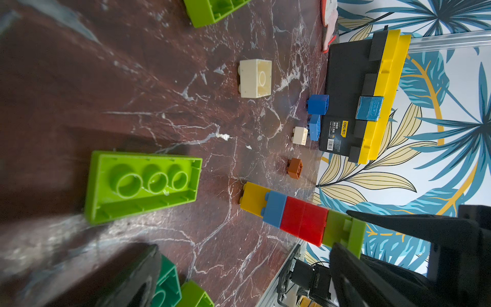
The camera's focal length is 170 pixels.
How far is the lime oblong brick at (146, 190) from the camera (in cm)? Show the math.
True size: about 6.5 cm
Edge pixels: (87, 187), (197, 194)
Size in pixels = sqrt((197 - 87)^2 + (194 - 187)^2) = 110 px
Distance from the camera = focal length * true size / size in pixels = 170 * 6.5 / 110 = 10.0 cm
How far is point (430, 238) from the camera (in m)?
0.130
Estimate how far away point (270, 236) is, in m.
0.350
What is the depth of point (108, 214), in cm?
8.5
